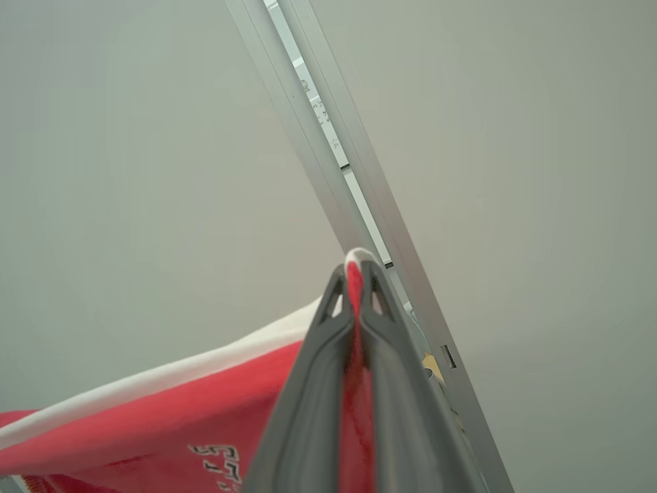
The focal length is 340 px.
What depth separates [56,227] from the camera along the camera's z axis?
49.2cm

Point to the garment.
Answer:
(181, 410)

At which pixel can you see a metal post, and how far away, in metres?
(326, 153), 0.378 metres

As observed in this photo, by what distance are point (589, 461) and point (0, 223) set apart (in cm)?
87.7

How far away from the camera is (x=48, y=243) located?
1.648 feet

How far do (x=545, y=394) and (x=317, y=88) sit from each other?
1.431 ft

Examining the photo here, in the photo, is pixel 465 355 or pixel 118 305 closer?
pixel 465 355

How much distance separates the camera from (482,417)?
40.7cm

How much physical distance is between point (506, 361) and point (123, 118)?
1.801 ft

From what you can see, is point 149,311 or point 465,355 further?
point 149,311

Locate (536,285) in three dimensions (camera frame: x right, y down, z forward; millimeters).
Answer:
(228, 43, 355)

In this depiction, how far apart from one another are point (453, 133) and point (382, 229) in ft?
0.414

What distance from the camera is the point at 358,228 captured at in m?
0.390

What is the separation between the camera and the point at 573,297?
0.346 m

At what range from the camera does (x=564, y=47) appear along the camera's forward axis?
0.302 m

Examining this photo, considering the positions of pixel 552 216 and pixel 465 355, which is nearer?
pixel 552 216

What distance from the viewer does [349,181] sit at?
38.0cm

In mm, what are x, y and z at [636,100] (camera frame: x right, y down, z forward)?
(291, -139, 293)

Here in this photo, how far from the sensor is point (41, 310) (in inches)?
21.29
